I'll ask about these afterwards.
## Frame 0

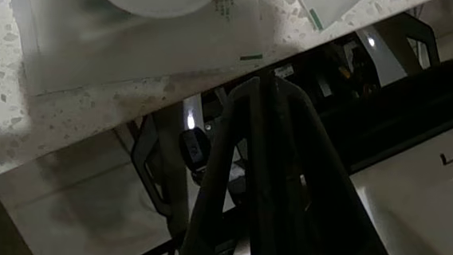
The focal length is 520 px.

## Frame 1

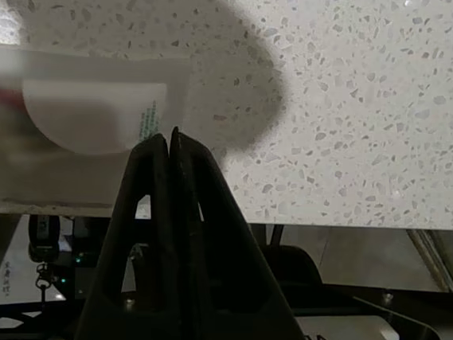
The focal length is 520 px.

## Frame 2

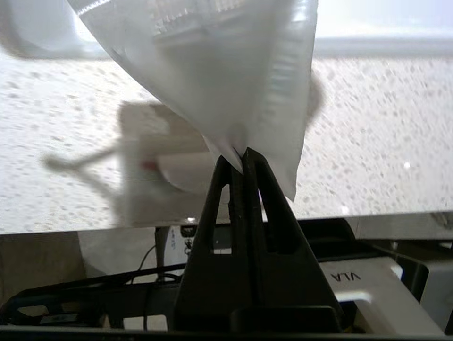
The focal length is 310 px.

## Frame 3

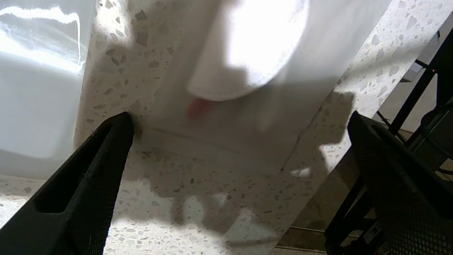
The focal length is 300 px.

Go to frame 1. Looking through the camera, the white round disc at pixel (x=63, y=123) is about 205 millimeters away.
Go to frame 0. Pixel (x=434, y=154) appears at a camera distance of 354 millimeters.
